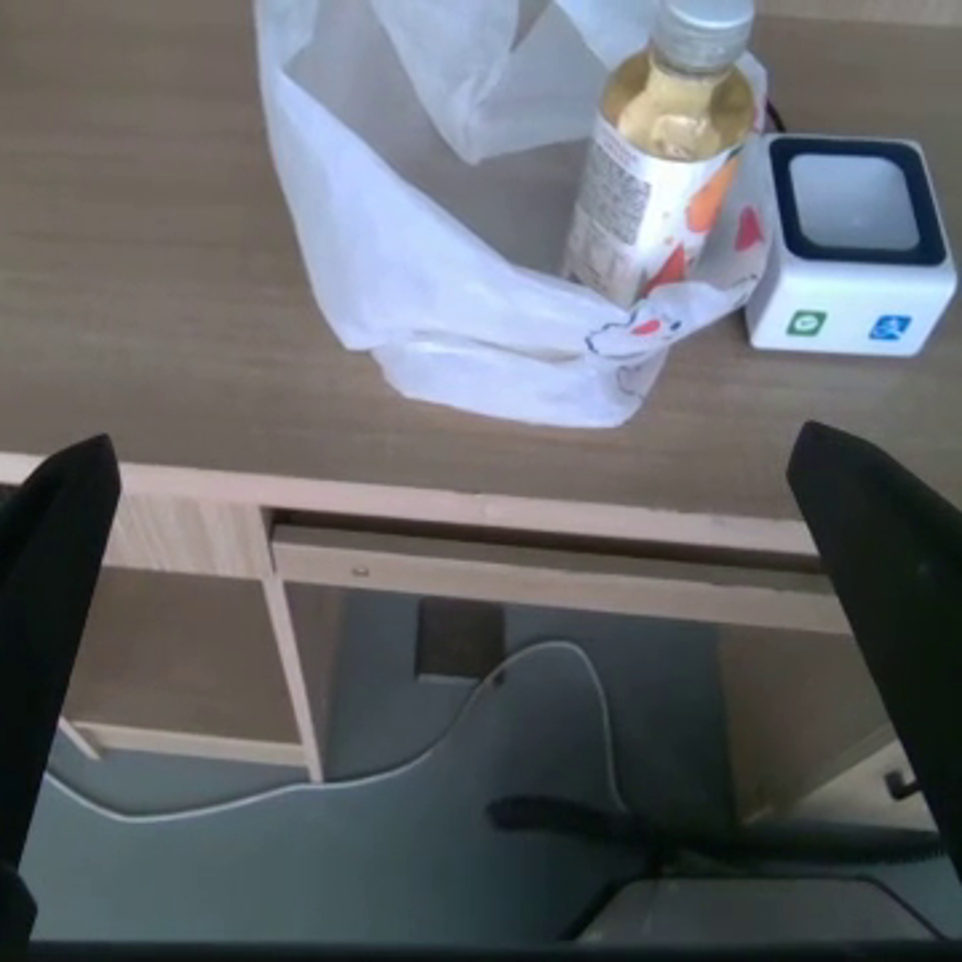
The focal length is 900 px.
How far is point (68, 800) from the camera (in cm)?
104.2
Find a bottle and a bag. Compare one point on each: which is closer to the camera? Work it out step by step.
Bottle: pixel (674, 121), depth ≈ 38.8 cm
Bag: pixel (431, 94), depth ≈ 54.7 cm
Compare the depths: 38.8 < 54.7
Closer to the camera: bottle
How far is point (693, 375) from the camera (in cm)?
48.6
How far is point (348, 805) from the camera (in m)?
1.036
